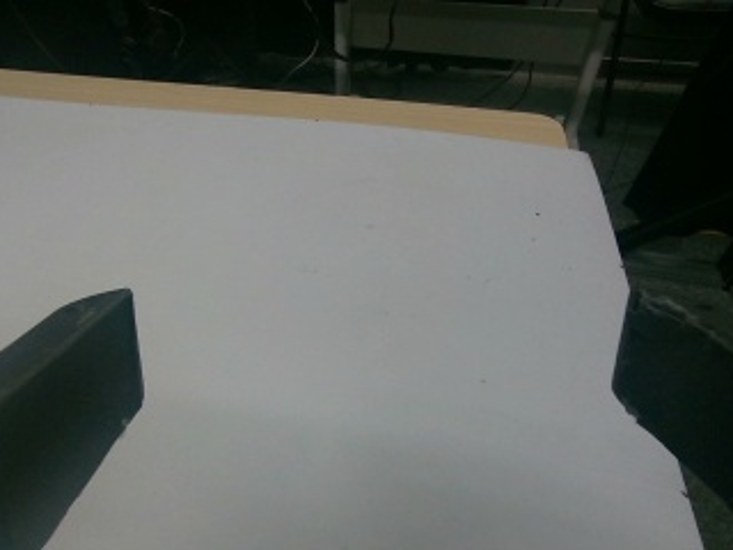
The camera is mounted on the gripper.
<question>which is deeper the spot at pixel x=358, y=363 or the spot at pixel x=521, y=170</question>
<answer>spot at pixel x=521, y=170</answer>
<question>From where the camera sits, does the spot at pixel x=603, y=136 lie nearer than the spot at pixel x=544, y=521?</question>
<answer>No</answer>
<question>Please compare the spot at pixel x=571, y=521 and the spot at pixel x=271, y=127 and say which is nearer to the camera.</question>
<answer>spot at pixel x=571, y=521</answer>
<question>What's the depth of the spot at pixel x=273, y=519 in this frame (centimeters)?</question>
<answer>17.5</answer>
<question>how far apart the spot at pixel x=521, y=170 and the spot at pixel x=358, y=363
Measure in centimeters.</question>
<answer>19.5</answer>
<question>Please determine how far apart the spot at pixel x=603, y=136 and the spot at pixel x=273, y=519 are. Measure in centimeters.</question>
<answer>178.9</answer>
